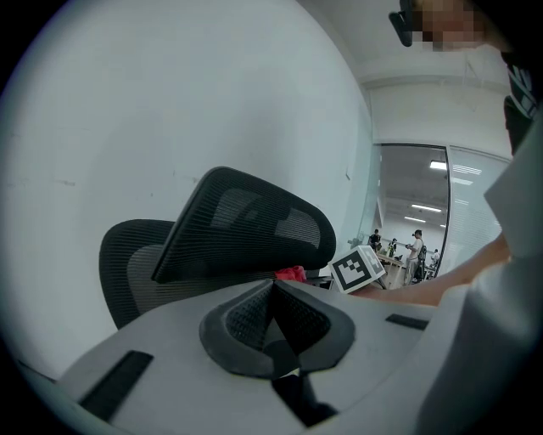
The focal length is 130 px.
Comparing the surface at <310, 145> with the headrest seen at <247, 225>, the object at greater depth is the surface at <310, 145>.
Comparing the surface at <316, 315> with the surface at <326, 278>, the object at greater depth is the surface at <326, 278>.
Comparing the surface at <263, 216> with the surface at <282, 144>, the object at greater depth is the surface at <282, 144>.
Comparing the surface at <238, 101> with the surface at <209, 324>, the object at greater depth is the surface at <238, 101>.
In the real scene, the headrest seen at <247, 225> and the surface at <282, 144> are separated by 30.2 centimeters, point to point.
